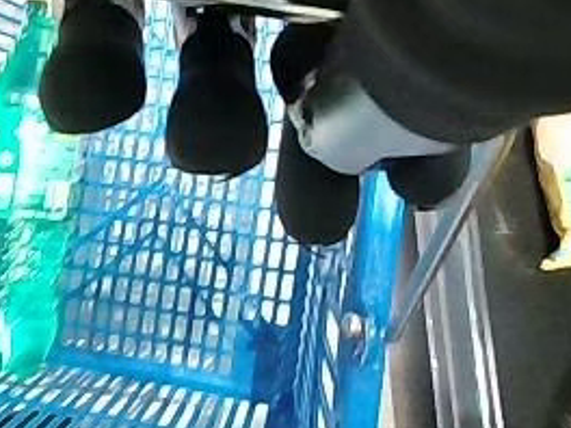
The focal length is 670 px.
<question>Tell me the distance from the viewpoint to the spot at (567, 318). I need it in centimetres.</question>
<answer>50.4</answer>
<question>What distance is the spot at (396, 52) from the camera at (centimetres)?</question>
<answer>7.6</answer>
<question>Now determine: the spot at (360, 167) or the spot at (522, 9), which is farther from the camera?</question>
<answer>spot at (360, 167)</answer>
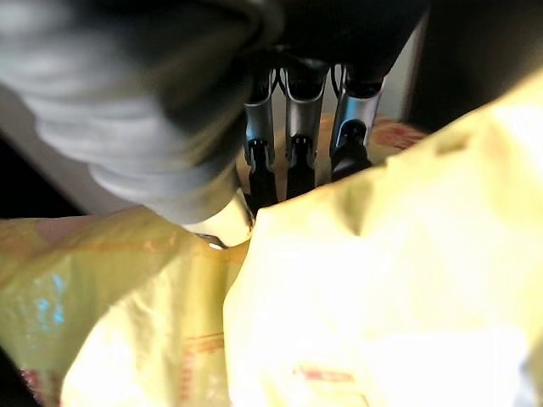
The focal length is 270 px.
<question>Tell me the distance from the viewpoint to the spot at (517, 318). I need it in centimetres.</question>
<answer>6.7</answer>
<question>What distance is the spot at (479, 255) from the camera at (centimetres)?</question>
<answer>7.1</answer>
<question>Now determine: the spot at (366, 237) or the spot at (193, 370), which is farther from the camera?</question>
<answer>spot at (193, 370)</answer>
